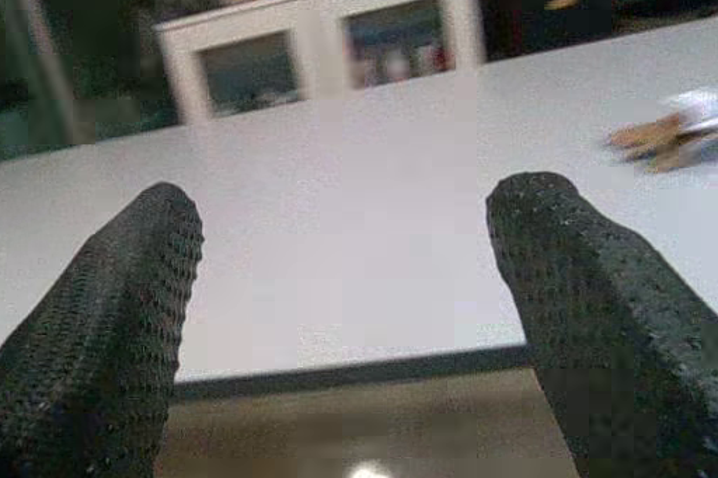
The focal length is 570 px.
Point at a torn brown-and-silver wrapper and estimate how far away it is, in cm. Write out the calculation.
Pixel: (704, 117)
Edges: (670, 112), (698, 159)
Size in the image = √((698 - 670)² + (159 - 112)²) = 55 px
Physical size ≈ 4.3 cm
Distance from the camera = focal length × physical size / size in the image = 570 × 4.3 / 55 = 44.6 cm
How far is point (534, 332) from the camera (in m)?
0.090
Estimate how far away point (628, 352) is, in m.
0.064
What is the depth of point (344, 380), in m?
0.319
